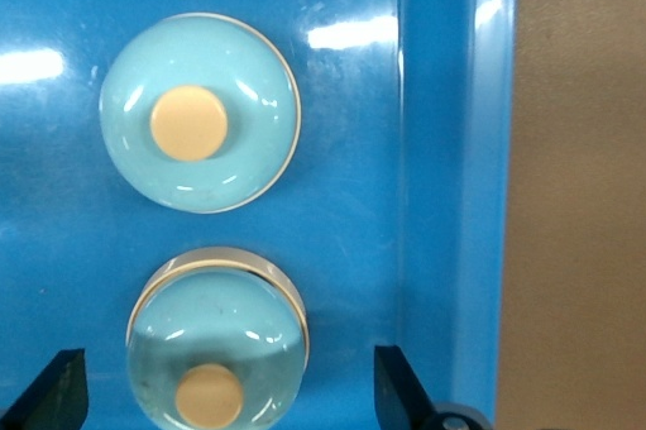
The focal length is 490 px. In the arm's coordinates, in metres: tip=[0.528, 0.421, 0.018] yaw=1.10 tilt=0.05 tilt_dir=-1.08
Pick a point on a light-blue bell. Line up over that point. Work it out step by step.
Light-blue bell: at (218, 347)
Going straight down, the gripper lands at: (229, 355)
Offset right in the picture ~ -0.001 m
Offset up in the picture ~ 0.012 m
Picture right, in the arm's axes = (cos(yaw), sin(yaw)) = (cos(1.10), sin(1.10)) = (0.454, 0.891)
Picture up, in the arm's axes = (-sin(yaw), cos(yaw)) = (-0.891, 0.454)
Move = offset right * picture right + offset up * picture up = -0.001 * (0.454, 0.891) + 0.012 * (-0.891, 0.454) = (-0.011, 0.005) m
Goal = tip + move = (0.528, 0.421) + (-0.011, 0.005) = (0.517, 0.426) m
Length of the move = sqrt((-0.011)**2 + 0.005**2) = 0.012 m
Lined up before the move (within 0.02 m)? 0.012 < 0.02, so yes
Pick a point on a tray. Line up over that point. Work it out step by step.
Tray: at (462, 125)
Going straight down, the gripper lands at: (229, 355)
Offset right in the picture ~ 0.071 m
Offset up in the picture ~ 0.077 m
Picture right, in the arm's axes = (cos(yaw), sin(yaw)) = (cos(1.10), sin(1.10)) = (0.454, 0.891)
Picture up, in the arm's axes = (-sin(yaw), cos(yaw)) = (-0.891, 0.454)
Move = offset right * picture right + offset up * picture up = 0.071 * (0.454, 0.891) + 0.077 * (-0.891, 0.454) = (-0.036, 0.098) m
Goal = tip + move = (0.528, 0.421) + (-0.036, 0.098) = (0.492, 0.519) m
Length of the move = sqrt((-0.036)**2 + 0.098**2) = 0.104 m
Lined up before the move (within 0.02 m)? 0.104 >= 0.02, so no
